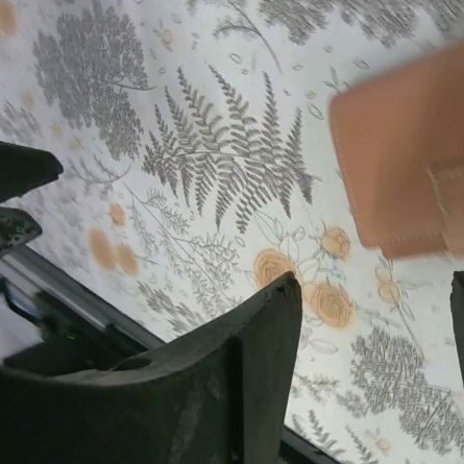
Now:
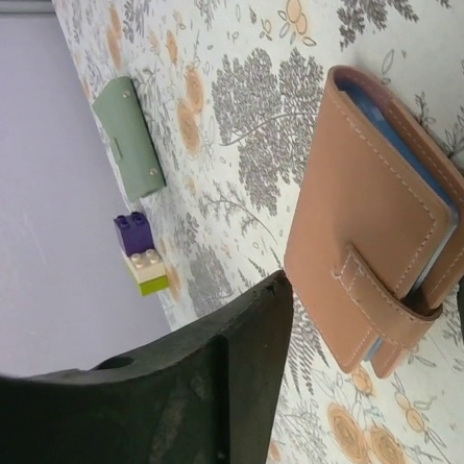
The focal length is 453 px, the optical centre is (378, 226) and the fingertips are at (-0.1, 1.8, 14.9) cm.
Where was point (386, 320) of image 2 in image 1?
[462, 229]
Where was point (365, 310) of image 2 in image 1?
[447, 212]
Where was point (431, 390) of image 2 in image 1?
[428, 277]
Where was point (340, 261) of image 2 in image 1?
[443, 164]
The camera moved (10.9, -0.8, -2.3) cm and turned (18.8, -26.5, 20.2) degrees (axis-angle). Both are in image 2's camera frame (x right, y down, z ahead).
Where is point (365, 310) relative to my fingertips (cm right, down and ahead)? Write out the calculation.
Match in image 1: (447, 212)
Lens distortion: small
With the camera's turn undone = (447, 212) rotated by (-18.8, 26.5, -20.2) degrees = (720, 304)
Parallax in x = 720 - 365 = 355 px
Pixels from centre = 720 - 378 = 342 px
Depth = (focal length × move right - pixels from centre × move ahead) / parallax = (453 × 10.9 - 342 × (-2.3)) / 355 = (4937.7 - (-786.6)) / 355 = 5724.3 / 355 = 16.1 cm
Right of the camera = (x - centre x) × depth / focal length = (365 - 378) × 16.1 / 453 = -0.5 cm
Down from the camera = (y - centre y) × depth / focal length = (310 - 226) × 16.1 / 453 = 3.0 cm
From the fingertips = (right, down, depth) - fingertips = (-0.5, 3.0, 16.1) - (-0.1, 1.8, 14.9) = (-0.4, 1.2, 1.2) cm
Would closing now pinch that exact spot? maybe
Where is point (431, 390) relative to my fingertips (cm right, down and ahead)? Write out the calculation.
Match in image 1: (428, 277)
Lens distortion: small
With the camera's turn undone = (428, 277) rotated by (-18.8, 26.5, -20.2) degrees = (739, 394)
Parallax in x = 739 - 431 = 308 px
Pixels from centre = 739 - 378 = 361 px
Depth = (focal length × move right - pixels from centre × move ahead) / parallax = (453 × 10.9 - 361 × (-2.3)) / 308 = (4937.7 - (-830.3)) / 308 = 5768 / 308 = 18.7 cm
Right of the camera = (x - centre x) × depth / focal length = (431 - 378) × 18.7 / 453 = 2.2 cm
Down from the camera = (y - centre y) × depth / focal length = (390 - 226) × 18.7 / 453 = 6.8 cm
From the fingertips = (right, down, depth) - fingertips = (2.2, 6.8, 18.7) - (-0.1, 1.8, 14.9) = (2.3, 5.0, 3.8) cm
Would closing now pinch that exact spot? no
